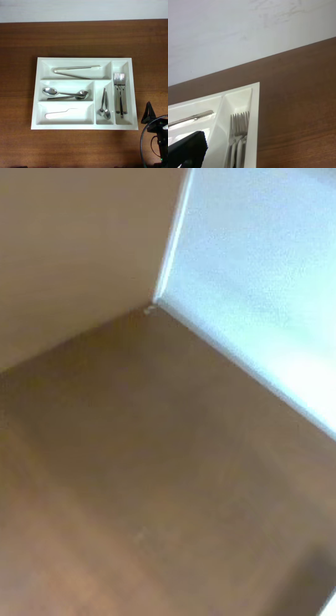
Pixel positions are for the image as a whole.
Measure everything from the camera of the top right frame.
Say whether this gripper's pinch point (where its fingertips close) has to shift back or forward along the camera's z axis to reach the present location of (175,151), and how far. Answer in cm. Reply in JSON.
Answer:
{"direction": "back", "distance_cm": 1.8}

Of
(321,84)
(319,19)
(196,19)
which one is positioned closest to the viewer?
(321,84)

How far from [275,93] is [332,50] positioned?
0.268 meters

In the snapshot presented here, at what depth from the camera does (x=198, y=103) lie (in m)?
0.412

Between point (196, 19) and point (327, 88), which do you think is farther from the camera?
point (196, 19)

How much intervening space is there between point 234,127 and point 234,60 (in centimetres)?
35.2

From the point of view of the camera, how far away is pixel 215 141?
299 mm

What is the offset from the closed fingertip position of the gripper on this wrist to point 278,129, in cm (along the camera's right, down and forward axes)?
(4.0, 5.9, 21.2)

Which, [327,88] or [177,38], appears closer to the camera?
[327,88]

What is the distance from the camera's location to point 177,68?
26.31 inches

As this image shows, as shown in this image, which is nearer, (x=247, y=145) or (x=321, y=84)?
(x=247, y=145)

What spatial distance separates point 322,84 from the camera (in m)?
0.363

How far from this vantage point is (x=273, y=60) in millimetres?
573

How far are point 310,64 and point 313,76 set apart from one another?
0.064 meters

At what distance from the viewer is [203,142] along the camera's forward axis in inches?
3.89

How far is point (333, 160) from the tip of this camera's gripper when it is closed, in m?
0.186

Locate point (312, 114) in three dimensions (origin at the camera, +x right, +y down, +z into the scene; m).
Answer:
(0.127, 0.064, 0.302)

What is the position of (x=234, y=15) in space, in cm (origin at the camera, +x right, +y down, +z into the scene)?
(-5.8, -24.1, 54.6)

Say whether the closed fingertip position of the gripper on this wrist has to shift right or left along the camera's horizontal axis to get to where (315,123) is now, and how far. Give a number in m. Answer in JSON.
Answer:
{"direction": "right", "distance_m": 0.108}

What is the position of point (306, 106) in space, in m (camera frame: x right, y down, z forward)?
(0.122, 0.051, 0.326)

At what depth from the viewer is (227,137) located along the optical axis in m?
0.334

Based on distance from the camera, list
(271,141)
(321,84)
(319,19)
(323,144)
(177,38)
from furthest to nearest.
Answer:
1. (177,38)
2. (319,19)
3. (321,84)
4. (271,141)
5. (323,144)

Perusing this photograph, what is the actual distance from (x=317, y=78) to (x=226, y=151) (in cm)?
28.4

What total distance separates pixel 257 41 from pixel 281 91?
269 millimetres

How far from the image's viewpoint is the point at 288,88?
0.401 m

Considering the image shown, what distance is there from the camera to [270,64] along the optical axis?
0.558m

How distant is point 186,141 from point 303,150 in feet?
0.727
